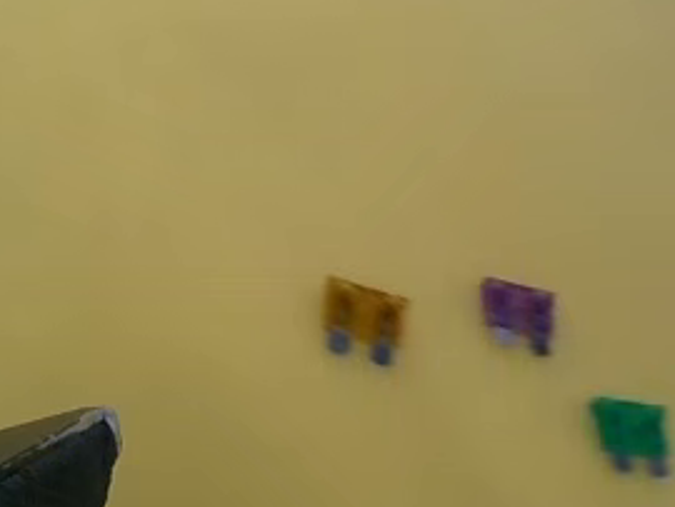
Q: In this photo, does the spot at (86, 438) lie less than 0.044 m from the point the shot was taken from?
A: No
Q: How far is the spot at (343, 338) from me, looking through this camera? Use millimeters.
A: 213 mm
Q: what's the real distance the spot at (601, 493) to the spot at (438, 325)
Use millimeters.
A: 52 mm
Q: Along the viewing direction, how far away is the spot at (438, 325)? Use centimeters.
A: 22.6 cm
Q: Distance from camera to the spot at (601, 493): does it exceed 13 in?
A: No
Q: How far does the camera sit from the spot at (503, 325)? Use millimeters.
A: 231 mm
